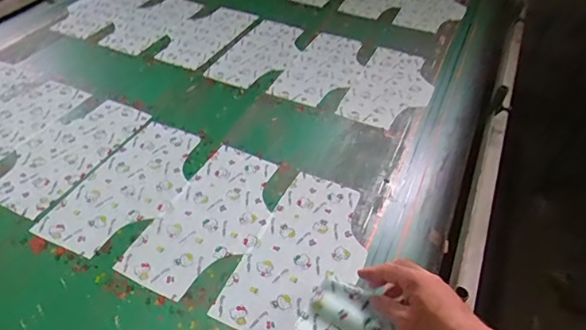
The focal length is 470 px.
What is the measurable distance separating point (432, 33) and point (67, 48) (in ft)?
3.254

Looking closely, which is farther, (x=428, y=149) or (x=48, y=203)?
(x=428, y=149)

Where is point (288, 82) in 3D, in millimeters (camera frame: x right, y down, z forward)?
(-13, -195, 1125)

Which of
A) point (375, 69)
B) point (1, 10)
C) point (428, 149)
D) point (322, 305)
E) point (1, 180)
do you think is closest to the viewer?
point (322, 305)

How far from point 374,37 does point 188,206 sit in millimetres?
777

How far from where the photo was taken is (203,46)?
1239 millimetres

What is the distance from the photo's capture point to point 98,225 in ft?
2.428

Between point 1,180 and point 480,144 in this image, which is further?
point 480,144

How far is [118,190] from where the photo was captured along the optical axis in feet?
2.643

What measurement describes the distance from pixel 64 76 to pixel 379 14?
94.5cm

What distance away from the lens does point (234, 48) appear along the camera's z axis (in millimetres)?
1241

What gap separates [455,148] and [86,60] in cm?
89.6

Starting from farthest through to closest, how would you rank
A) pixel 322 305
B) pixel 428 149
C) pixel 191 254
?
pixel 428 149 → pixel 191 254 → pixel 322 305

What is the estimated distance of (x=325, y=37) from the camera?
1.333 meters

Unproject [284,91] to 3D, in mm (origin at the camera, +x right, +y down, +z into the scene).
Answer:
(-21, -170, 1096)

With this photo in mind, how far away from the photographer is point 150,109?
102.1 centimetres

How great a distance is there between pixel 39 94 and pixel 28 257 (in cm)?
48.9

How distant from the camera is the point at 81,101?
1.004 metres

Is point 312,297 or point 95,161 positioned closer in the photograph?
point 312,297

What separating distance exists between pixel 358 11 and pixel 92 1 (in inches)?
32.37

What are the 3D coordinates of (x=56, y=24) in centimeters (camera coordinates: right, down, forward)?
(-66.7, -39.8, 129.9)

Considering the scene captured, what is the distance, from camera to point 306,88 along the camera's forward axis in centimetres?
110.4

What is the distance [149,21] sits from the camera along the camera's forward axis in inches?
52.77
